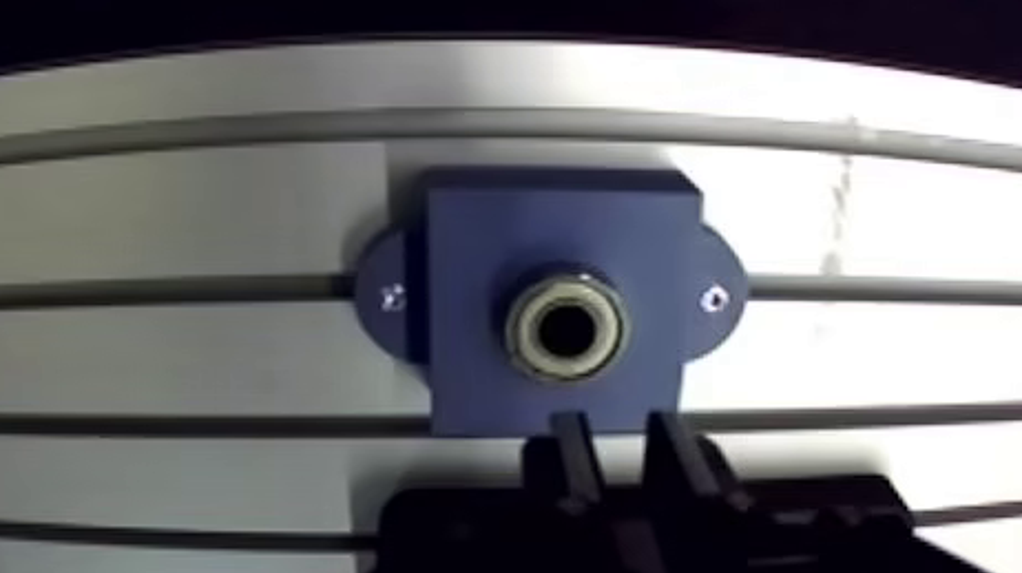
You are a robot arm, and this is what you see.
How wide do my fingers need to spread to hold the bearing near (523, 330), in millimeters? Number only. 33
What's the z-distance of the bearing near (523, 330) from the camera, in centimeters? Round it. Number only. 23
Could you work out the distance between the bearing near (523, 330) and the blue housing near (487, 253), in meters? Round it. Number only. 0.02
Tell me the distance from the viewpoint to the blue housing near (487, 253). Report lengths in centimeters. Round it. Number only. 23
